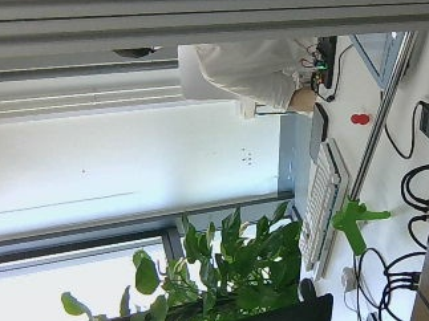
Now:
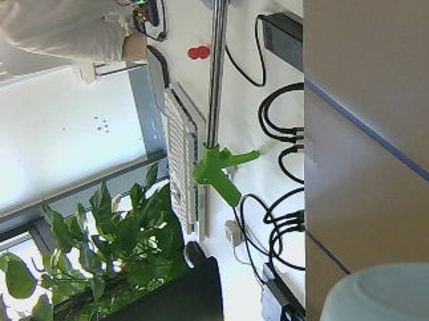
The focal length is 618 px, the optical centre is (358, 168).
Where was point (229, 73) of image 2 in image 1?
[382, 142]
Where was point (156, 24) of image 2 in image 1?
[328, 87]
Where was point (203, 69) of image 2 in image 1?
[360, 133]
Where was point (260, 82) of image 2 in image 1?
[407, 156]
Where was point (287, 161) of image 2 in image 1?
[415, 226]
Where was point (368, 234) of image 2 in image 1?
out of view
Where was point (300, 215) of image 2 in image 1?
[415, 276]
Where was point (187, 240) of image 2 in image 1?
[304, 277]
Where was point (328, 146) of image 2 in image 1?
out of view
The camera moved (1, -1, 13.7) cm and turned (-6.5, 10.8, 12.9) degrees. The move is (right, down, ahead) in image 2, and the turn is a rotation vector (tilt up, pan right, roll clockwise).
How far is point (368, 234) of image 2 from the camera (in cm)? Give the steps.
Match in image 1: out of view, so can't triangulate
Estimated depth ≈ 70.6 cm
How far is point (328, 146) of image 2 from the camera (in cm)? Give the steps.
Match in image 1: out of view, so can't triangulate
Estimated depth ≈ 70.0 cm
